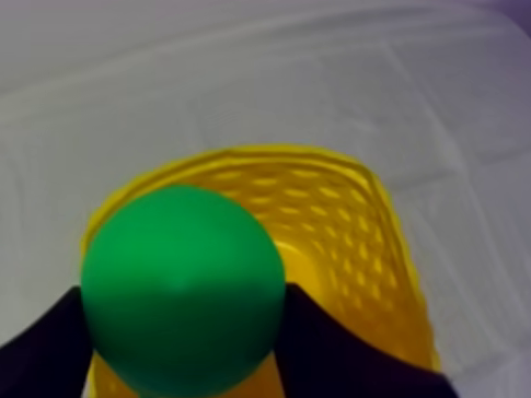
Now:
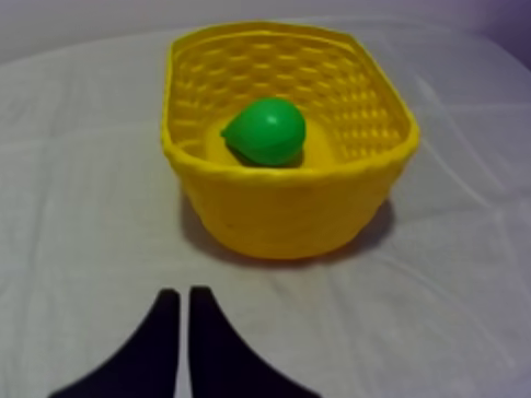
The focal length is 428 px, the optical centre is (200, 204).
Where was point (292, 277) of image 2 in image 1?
out of view
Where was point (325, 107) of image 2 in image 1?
[319, 234]
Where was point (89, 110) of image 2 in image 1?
[8, 237]
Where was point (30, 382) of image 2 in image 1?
out of view
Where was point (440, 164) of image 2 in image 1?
[455, 291]
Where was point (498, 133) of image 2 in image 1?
[525, 212]
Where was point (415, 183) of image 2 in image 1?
hidden
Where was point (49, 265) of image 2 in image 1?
out of view
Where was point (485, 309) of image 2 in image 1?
out of view
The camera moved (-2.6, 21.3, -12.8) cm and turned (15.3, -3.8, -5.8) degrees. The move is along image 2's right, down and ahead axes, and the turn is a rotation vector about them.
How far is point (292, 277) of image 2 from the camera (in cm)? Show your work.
In image 1: out of view, so can't triangulate
Estimated depth ≈ 30.9 cm
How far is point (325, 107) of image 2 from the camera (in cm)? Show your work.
In image 1: (319, 234)
Lens distortion: too large to triangulate
Estimated depth ≈ 41.6 cm
